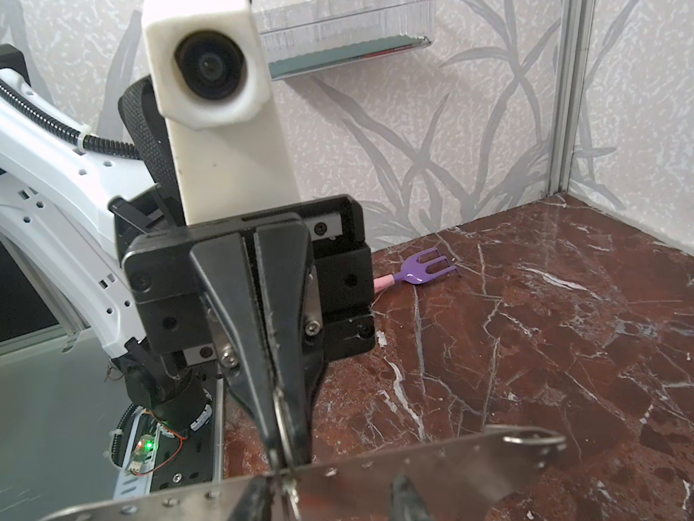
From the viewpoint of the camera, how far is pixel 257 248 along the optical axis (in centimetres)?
14.0

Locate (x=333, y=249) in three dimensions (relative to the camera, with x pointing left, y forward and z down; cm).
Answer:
(0.7, 17.9, -0.4)

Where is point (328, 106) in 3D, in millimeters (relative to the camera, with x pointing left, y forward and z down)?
(37, 682, -253)

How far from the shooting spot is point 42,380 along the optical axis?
613 mm

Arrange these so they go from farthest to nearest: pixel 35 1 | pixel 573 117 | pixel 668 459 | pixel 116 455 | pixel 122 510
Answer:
pixel 573 117 → pixel 35 1 → pixel 116 455 → pixel 668 459 → pixel 122 510

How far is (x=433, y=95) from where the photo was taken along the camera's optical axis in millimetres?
722

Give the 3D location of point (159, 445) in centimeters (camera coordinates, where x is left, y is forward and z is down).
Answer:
(24.0, 46.5, 22.0)

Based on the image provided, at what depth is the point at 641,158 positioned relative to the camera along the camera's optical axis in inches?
26.67

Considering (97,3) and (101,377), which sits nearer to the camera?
(97,3)

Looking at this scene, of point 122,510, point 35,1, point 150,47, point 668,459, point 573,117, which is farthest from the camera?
point 573,117

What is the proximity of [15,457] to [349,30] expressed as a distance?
0.75 m

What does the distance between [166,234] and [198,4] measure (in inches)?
3.31

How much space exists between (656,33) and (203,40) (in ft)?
2.45

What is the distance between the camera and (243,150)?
5.94 inches

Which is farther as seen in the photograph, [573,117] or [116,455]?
[573,117]

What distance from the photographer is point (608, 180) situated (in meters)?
0.75

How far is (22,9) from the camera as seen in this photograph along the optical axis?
0.52 meters

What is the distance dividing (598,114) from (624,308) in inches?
14.81

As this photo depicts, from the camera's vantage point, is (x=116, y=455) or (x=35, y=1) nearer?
(x=116, y=455)

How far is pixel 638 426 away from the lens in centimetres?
40.1

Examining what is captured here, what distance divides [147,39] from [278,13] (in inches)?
22.65

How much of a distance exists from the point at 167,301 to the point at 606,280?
0.62 m

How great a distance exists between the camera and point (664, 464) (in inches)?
14.53
